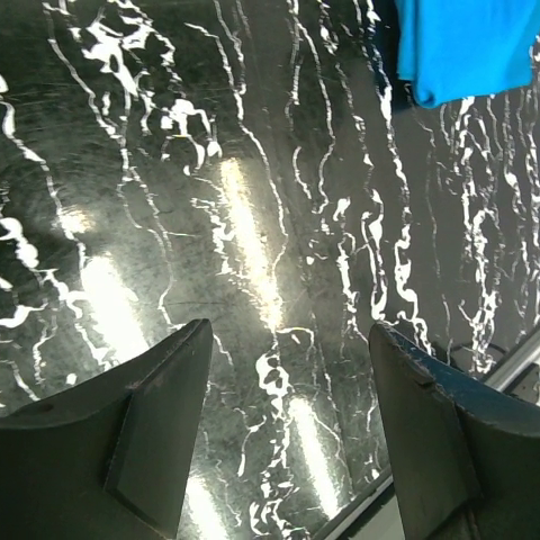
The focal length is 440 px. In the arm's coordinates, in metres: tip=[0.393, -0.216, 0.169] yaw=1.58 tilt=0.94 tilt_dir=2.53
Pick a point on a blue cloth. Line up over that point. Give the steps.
Blue cloth: at (462, 47)
Where the gripper would land: (133, 274)
Error right in the picture ≈ 0.277 m
Error up in the picture ≈ 0.182 m
Picture right, in the arm's axes = (cos(yaw), sin(yaw)) = (cos(1.58), sin(1.58)) = (-0.009, 1.000)
Picture up, in the arm's axes = (-sin(yaw), cos(yaw)) = (-1.000, -0.009)
Move = error right × picture right + error up × picture up = 0.277 × (-0.009, 1.000) + 0.182 × (-1.000, -0.009) = (-0.184, 0.275) m
New position = tip + move = (0.393, -0.216) + (-0.184, 0.275) = (0.209, 0.059) m
Distance to move = √((-0.184)² + 0.275²) = 0.331 m
Lined up to begin with (within 0.02 m)? 0.331 ≥ 0.02, so no
